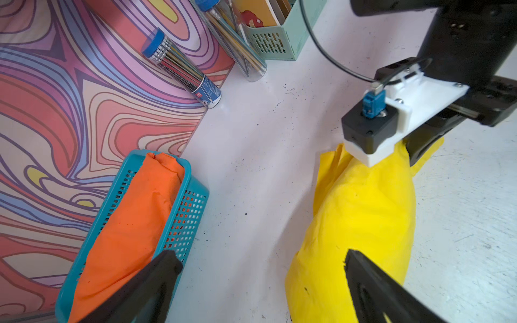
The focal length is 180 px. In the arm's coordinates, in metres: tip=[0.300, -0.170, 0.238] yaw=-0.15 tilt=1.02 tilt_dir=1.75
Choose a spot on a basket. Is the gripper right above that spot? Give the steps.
Basket: pixel (176, 239)
Going straight down, the gripper lands at: (317, 257)
Error right in the image ~ -0.274 m
Error up in the image ~ 0.029 m
Image right, in the arm's axes = (cos(yaw), sin(yaw)) = (cos(-0.15), sin(-0.15)) = (0.989, -0.149)
Image up, in the arm's axes = (-sin(yaw), cos(yaw)) = (0.149, 0.989)
Move = error right * image right + error up * image up = -0.274 * (0.989, -0.149) + 0.029 * (0.149, 0.989) = (-0.267, 0.070) m
Goal = tip + move = (0.300, -0.170) + (-0.267, 0.070) = (0.033, -0.100) m
Distance to move = sqrt((-0.267)**2 + 0.070**2) = 0.276 m
Lined up (within 0.02 m)? 0.276 >= 0.02, so no
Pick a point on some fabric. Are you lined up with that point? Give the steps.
Fabric: pixel (365, 204)
Going straight down, the gripper lands at: (317, 257)
Error right in the image ~ 0.062 m
Error up in the image ~ 0.052 m
Image right, in the arm's axes = (cos(yaw), sin(yaw)) = (cos(-0.15), sin(-0.15)) = (0.989, -0.149)
Image up, in the arm's axes = (-sin(yaw), cos(yaw)) = (0.149, 0.989)
Move = error right * image right + error up * image up = 0.062 * (0.989, -0.149) + 0.052 * (0.149, 0.989) = (0.069, 0.042) m
Goal = tip + move = (0.300, -0.170) + (0.069, 0.042) = (0.369, -0.128) m
Distance to move = sqrt(0.069**2 + 0.042**2) = 0.081 m
Lined up (within 0.02 m)? 0.081 >= 0.02, so no
